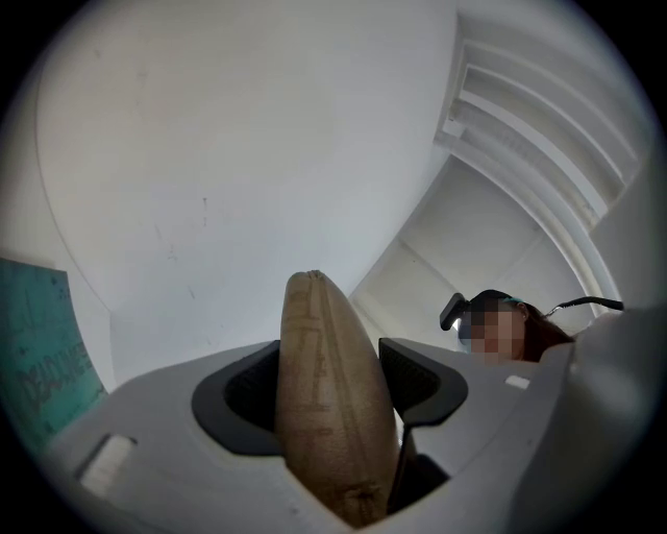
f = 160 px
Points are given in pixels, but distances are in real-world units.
est. distance point [222, 199] to point [267, 263] - 295 mm
measured depth of point [364, 308] - 3102 mm
point [263, 195] camera depth - 357 mm
point [222, 199] depth - 292 mm
